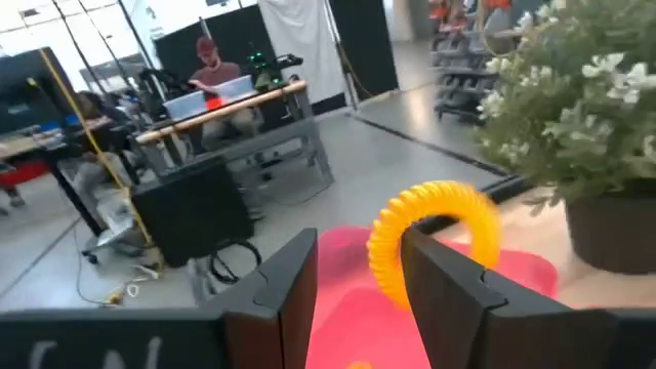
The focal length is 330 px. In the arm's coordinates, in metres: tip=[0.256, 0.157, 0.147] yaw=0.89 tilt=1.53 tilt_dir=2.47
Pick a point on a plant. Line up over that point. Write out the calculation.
Plant: pixel (568, 132)
Going straight down, the gripper lands at: (361, 245)
Error right in the picture ≈ 0.136 m
Error up in the picture ≈ 0.108 m
Picture right, in the arm's axes = (cos(yaw), sin(yaw)) = (cos(0.89), sin(0.89)) = (0.629, 0.777)
Picture up, in the arm's axes = (-sin(yaw), cos(yaw)) = (-0.777, 0.629)
Move = error right × picture right + error up × picture up = 0.136 × (0.629, 0.777) + 0.108 × (-0.777, 0.629) = (0.002, 0.174) m
Target = tip + move = (0.256, 0.157) + (0.002, 0.174) = (0.258, 0.331) m
Distance to move = √(0.002² + 0.174²) = 0.174 m
Lined up before moving (within 0.02 m)? 0.174 ≥ 0.02, so no
